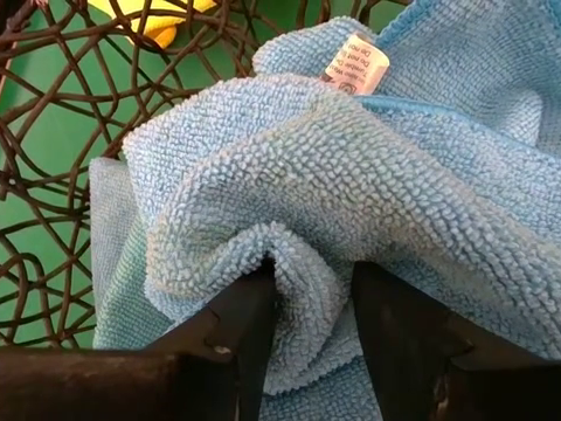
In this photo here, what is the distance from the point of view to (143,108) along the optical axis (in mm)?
209

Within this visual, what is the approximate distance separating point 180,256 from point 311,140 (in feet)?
0.145

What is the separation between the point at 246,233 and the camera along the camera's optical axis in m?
0.096

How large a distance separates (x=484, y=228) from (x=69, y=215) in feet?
0.626

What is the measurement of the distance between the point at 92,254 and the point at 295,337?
0.428 feet

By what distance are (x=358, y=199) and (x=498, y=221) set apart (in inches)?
1.19

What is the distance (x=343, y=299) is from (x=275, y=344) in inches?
0.85

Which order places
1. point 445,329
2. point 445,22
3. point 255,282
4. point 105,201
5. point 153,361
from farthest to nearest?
1. point 105,201
2. point 445,22
3. point 255,282
4. point 445,329
5. point 153,361

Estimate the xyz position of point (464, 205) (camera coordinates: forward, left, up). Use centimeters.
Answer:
(8.3, -4.0, 0.1)

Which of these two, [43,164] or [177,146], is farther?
[43,164]

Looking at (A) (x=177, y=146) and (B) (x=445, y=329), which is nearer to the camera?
(B) (x=445, y=329)

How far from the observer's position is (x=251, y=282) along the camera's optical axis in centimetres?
8.7

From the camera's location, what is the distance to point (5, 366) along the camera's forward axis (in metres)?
0.034

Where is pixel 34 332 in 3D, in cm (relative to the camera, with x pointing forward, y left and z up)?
(18.7, 12.5, -6.2)

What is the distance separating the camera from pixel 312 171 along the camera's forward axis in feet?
0.288

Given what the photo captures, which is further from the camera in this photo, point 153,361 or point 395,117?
point 395,117

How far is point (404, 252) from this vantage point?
92mm

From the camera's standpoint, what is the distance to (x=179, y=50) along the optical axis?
0.687 ft

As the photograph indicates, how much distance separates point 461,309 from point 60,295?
18.4 cm

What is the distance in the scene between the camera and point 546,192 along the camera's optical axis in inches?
3.95

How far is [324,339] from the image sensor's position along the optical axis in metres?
0.100

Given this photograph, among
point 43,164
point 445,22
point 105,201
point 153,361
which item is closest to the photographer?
point 153,361

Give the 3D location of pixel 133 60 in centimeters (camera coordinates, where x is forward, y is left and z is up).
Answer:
(19.7, 7.7, 7.9)
